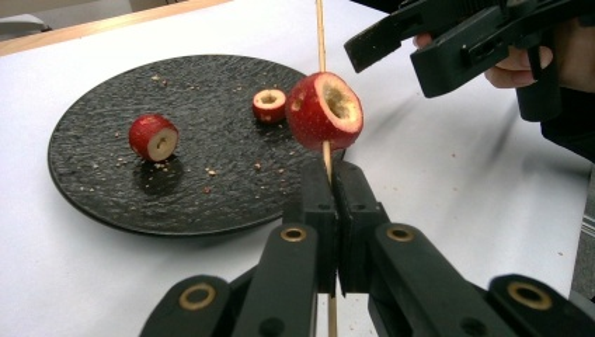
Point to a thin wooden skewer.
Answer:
(326, 162)

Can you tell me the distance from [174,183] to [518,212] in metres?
0.24

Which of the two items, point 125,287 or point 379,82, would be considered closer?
point 125,287

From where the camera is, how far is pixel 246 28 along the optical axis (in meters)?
0.41

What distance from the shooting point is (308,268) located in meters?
0.06

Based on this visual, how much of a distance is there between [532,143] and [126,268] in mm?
339

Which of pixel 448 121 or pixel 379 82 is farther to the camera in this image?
pixel 379 82

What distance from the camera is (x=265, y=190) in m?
0.20

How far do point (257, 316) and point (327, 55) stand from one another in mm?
368

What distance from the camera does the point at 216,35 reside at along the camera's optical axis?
389mm

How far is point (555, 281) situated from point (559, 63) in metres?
0.14

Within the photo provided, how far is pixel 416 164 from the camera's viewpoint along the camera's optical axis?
0.25 metres

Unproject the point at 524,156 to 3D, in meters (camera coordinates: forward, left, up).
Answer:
(0.264, -0.198, 0.011)

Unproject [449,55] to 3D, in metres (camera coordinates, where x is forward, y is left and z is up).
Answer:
(0.129, -0.065, 0.048)

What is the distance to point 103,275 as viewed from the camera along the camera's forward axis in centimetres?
16.5

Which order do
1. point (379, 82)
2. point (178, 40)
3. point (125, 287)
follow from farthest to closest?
point (178, 40)
point (379, 82)
point (125, 287)

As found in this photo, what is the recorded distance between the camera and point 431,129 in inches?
11.10

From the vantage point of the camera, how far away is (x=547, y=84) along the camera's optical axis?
0.20m
